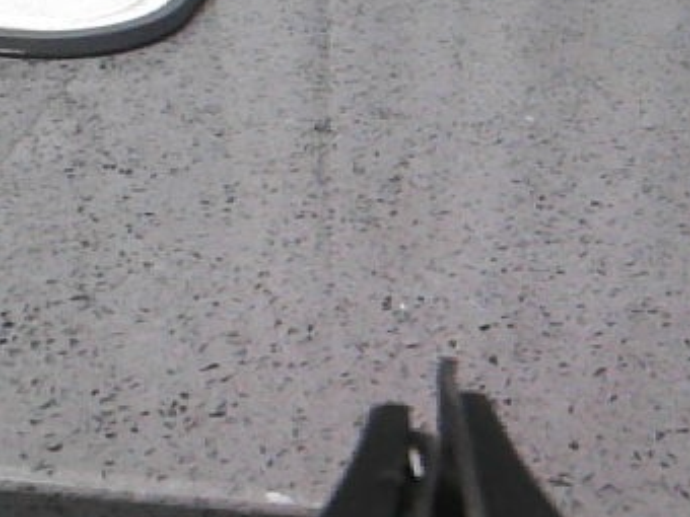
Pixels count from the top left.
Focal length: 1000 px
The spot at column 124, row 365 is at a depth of 21.7 cm.
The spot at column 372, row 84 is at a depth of 33.3 cm.
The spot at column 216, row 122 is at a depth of 30.7 cm.
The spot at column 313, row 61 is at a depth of 34.7 cm.
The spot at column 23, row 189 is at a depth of 27.3 cm.
